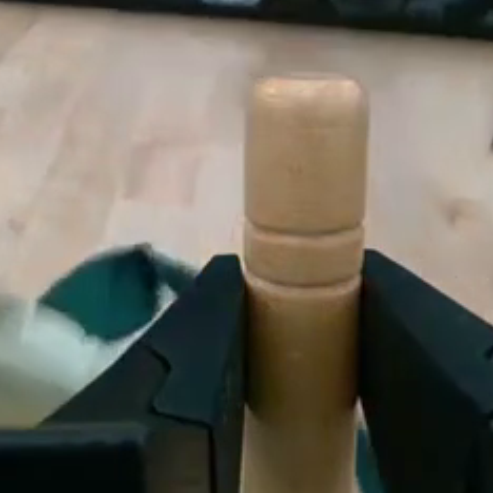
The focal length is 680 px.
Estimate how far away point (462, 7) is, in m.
0.58
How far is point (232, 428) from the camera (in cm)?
7.2
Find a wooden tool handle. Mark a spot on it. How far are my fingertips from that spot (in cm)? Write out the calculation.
Where the fingertips would meet: at (287, 278), depth: about 11.0 cm
Wooden tool handle: at (306, 163), depth: about 8.2 cm
Ahead = object depth - fingertip depth = 8.2 - 11.0 = -2.8 cm
Right of the fingertips: about 0.0 cm
Down from the fingertips: about -1.9 cm
Total distance = sqrt(ahead^2 + right^2 + down^2) = sqrt((-2.8)^2 + 0.0^2 + (-1.9)^2) = 3.4 cm
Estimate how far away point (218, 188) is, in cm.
43.2
